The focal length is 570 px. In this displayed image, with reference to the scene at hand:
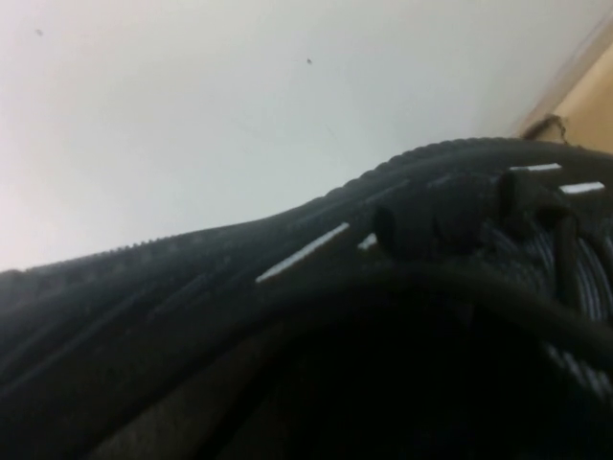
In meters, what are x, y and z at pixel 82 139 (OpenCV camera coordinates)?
(-0.141, -0.064, 0.381)

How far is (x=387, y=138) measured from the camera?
36.5cm

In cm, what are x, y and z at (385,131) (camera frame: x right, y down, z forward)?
(5.5, -6.7, 36.6)

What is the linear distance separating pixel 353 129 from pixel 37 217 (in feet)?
0.70

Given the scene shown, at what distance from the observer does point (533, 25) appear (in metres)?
0.37

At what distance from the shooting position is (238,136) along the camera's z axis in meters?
0.37

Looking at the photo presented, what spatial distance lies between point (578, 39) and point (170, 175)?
0.27m

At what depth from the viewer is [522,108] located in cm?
36.1

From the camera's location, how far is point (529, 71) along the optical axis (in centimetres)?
36.4

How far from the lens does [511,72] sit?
1.196 ft

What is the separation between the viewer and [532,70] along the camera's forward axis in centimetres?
36.4

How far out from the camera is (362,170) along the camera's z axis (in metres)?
0.36

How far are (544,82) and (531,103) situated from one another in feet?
0.05

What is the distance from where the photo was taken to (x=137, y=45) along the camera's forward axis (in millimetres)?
386

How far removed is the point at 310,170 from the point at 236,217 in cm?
5.6

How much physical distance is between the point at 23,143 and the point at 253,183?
156mm

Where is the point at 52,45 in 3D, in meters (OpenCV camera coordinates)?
(-0.165, -0.129, 0.391)

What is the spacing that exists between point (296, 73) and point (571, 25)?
0.575 feet
